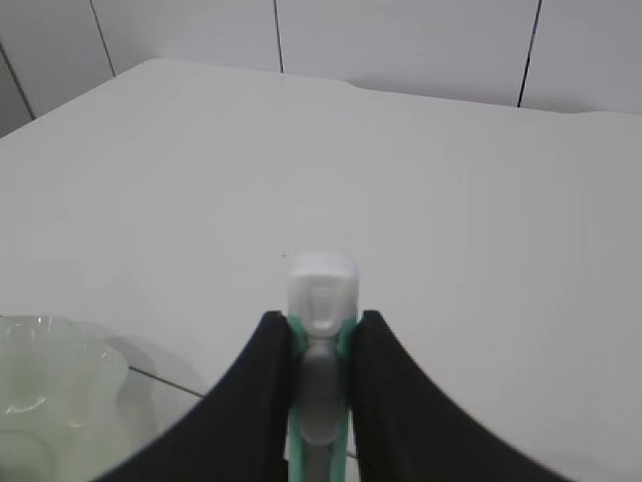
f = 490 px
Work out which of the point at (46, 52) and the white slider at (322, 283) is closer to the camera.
The white slider at (322, 283).
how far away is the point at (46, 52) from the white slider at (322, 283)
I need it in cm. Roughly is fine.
125 centimeters.
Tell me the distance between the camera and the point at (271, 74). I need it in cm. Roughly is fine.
89 centimeters.
